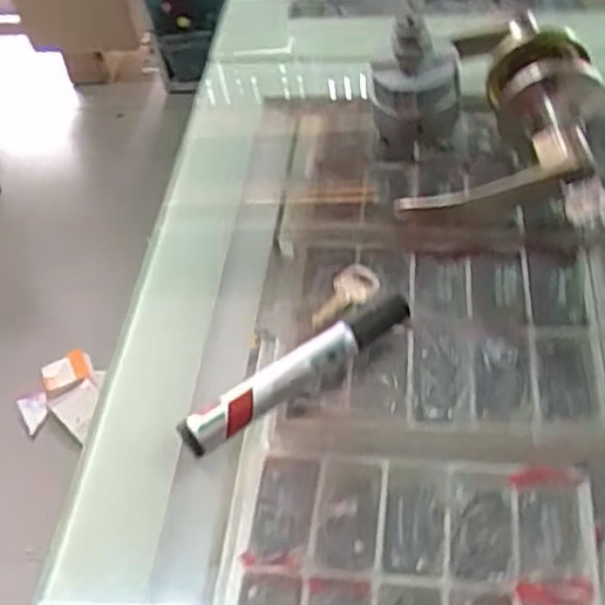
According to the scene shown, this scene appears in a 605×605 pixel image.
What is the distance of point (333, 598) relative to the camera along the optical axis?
50.6 centimetres

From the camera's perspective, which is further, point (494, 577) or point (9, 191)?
point (9, 191)

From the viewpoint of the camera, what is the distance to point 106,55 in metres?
1.99

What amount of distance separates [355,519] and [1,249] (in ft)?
5.70

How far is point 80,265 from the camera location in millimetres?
2070

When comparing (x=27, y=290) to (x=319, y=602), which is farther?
(x=27, y=290)

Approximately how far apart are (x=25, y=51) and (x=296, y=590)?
196.6 cm

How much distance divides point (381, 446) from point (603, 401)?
0.16 m

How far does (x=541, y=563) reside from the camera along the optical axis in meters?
0.50

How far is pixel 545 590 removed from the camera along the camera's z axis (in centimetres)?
48.7

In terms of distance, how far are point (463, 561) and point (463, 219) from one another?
227mm

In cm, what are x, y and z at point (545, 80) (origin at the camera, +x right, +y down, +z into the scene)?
(13.7, -12.5, 43.3)

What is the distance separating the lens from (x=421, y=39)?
44.1cm

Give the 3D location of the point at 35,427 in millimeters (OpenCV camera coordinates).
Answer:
(-477, 224, 1433)

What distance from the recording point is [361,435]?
0.56 metres

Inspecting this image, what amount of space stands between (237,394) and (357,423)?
0.681 ft

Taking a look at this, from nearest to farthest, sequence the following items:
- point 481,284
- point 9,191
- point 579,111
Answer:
point 579,111 < point 481,284 < point 9,191

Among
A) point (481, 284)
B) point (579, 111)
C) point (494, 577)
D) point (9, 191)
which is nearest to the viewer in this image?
point (579, 111)

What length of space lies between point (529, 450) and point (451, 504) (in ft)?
0.22

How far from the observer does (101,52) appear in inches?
77.52

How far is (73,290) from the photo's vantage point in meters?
2.09

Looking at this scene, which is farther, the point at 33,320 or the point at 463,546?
the point at 33,320

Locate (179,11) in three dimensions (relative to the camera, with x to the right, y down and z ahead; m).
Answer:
(-0.285, -0.680, 1.842)
